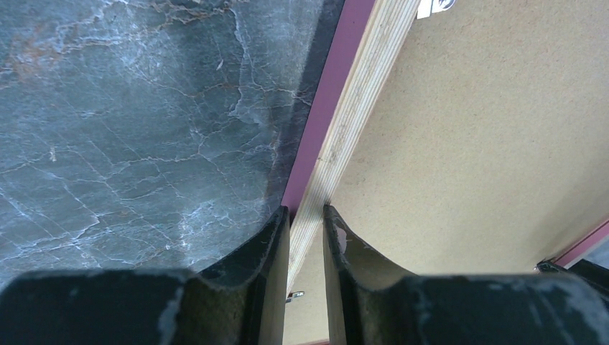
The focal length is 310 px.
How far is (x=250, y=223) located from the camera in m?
0.172

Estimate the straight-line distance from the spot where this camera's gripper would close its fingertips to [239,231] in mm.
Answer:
47

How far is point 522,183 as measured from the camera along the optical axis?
215 millimetres

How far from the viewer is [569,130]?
189mm

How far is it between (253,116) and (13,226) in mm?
113

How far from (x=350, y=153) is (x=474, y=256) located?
20.7cm

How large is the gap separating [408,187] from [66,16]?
166 millimetres

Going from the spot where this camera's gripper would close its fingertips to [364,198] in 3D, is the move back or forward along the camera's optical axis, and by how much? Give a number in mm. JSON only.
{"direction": "forward", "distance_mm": 25}

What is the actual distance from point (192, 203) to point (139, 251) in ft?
0.146

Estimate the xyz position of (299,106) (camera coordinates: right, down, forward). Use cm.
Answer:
(-0.4, -2.8, 13.0)

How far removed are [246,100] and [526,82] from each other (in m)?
0.135

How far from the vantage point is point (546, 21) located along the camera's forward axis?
13.0 cm

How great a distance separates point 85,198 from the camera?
0.431 feet

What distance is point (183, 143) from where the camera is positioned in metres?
0.126

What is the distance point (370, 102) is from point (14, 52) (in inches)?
4.52

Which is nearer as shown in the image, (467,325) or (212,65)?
(467,325)

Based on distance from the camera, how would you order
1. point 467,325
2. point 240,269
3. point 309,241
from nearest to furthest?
point 467,325
point 240,269
point 309,241

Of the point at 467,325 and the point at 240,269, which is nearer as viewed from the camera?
the point at 467,325

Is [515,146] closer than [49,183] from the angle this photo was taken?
No

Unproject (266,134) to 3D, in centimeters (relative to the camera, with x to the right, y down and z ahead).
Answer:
(-1.9, -1.7, 13.5)

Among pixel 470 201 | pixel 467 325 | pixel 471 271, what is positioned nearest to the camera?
pixel 467 325

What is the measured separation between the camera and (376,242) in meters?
0.211

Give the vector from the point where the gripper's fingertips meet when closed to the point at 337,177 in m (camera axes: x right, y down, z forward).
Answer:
(0.015, -0.017, -0.007)

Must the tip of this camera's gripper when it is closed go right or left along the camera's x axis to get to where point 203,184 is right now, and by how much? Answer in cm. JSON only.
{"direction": "left", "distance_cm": 4.7}

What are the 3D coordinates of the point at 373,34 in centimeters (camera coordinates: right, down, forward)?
(2.1, -4.6, 10.2)

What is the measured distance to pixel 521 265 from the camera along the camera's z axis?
13.12 inches

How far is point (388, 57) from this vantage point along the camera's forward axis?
0.110 meters
